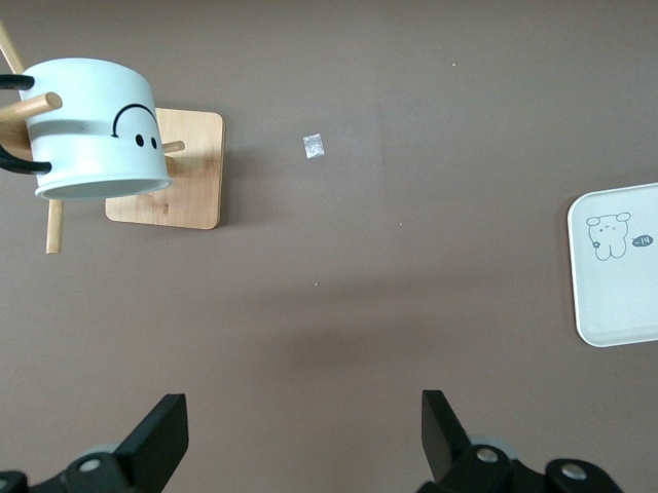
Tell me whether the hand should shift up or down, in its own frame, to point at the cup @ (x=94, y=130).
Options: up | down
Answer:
up
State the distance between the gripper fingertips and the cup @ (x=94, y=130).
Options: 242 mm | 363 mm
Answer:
242 mm
